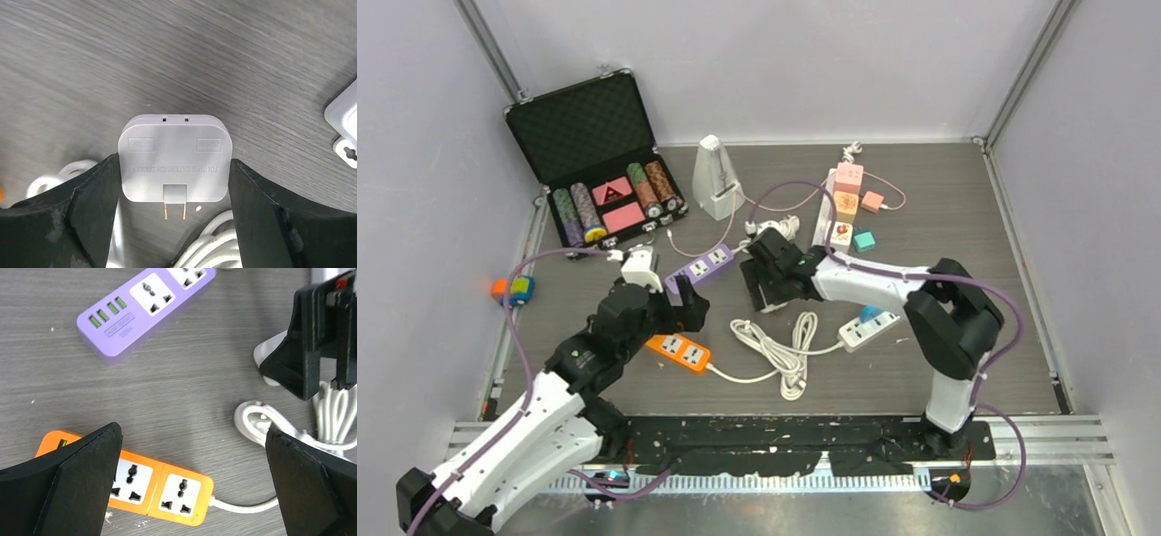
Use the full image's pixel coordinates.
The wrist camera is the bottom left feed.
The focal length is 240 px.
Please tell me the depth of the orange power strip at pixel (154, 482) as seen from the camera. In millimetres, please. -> 223 millimetres
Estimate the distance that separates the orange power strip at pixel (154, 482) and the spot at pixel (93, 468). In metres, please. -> 0.122 metres
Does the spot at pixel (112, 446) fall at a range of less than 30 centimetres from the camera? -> Yes
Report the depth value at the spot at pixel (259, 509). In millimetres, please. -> 271 millimetres
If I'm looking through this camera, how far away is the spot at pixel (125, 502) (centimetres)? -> 21.5 centimetres
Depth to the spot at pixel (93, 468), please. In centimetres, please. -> 11.0 centimetres
